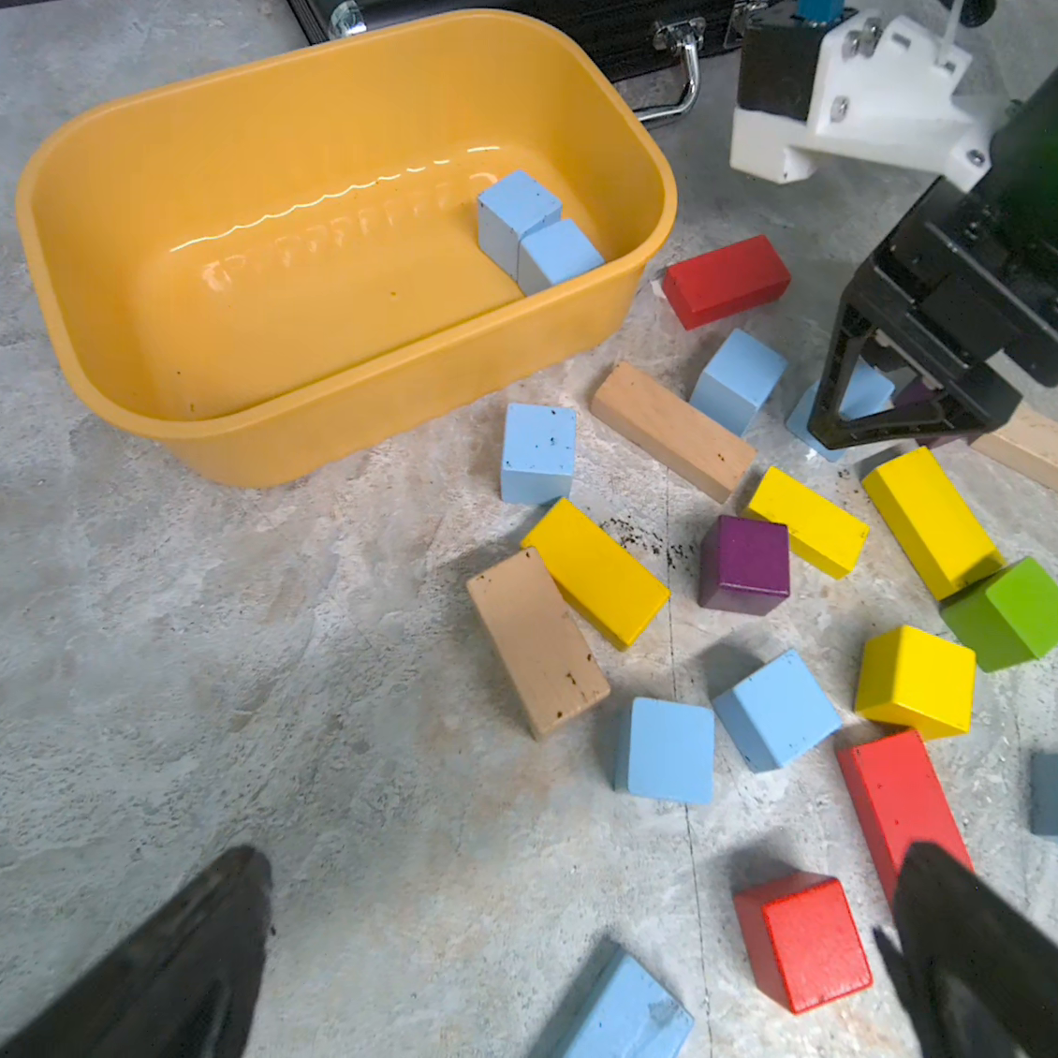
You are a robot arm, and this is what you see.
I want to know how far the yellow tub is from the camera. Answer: About 24.4 cm.
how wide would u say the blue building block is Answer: About 3.3 cm.
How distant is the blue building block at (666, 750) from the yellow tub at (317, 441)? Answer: About 16.8 cm.
